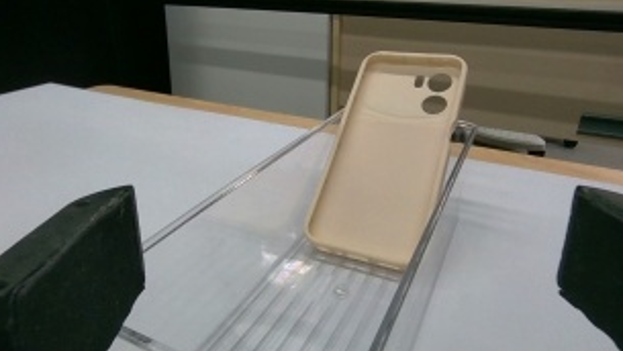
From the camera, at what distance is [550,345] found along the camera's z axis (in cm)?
22.3

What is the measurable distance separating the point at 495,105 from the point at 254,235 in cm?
133.0

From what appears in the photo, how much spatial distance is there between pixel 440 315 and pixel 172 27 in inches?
72.69

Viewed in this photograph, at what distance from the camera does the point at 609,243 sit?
0.079 meters

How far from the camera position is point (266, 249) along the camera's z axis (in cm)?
27.3

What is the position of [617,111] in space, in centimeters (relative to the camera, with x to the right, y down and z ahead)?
(87.3, -18.3, 125.7)

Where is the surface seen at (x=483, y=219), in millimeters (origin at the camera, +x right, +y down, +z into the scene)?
(130, 33, 335)

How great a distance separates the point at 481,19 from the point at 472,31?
33.5cm

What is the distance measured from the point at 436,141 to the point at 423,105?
35 mm

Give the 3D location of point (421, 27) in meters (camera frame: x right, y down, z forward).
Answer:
(0.351, -0.471, 1.407)

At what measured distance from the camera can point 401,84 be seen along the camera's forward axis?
344 millimetres

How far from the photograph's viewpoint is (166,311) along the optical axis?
0.662 feet

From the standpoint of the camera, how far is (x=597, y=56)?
122.3 centimetres

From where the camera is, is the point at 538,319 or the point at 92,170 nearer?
the point at 538,319

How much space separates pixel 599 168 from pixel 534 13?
64.2 centimetres

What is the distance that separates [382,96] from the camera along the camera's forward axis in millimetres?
342

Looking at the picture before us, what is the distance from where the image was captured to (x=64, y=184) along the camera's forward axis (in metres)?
0.378

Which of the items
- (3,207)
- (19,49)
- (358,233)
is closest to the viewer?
(358,233)

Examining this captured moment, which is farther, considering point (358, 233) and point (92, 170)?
point (92, 170)

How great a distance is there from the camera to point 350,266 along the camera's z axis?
0.916 ft

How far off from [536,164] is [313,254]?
1.006 feet

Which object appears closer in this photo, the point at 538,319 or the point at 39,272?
the point at 39,272

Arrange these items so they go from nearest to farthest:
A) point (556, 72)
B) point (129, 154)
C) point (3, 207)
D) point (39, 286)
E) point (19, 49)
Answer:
point (39, 286)
point (3, 207)
point (129, 154)
point (556, 72)
point (19, 49)
